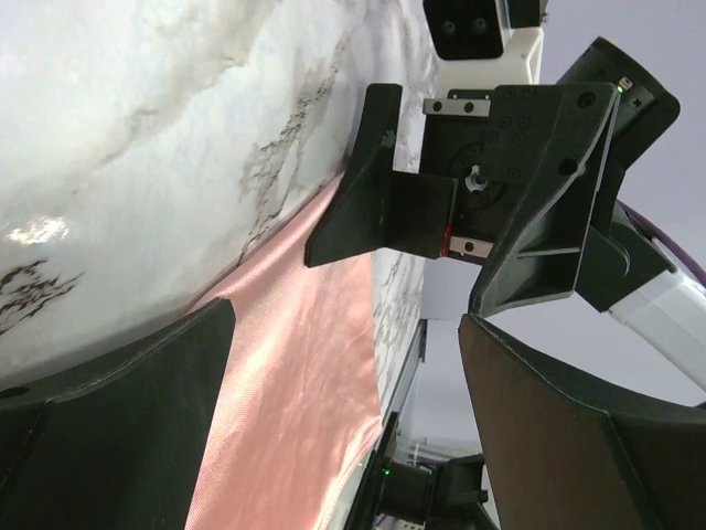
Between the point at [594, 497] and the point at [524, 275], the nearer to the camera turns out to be the point at [594, 497].
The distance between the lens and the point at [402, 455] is 78.0 cm.
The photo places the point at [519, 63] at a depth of 23.4 cm.
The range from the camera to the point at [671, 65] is 51.0 cm.
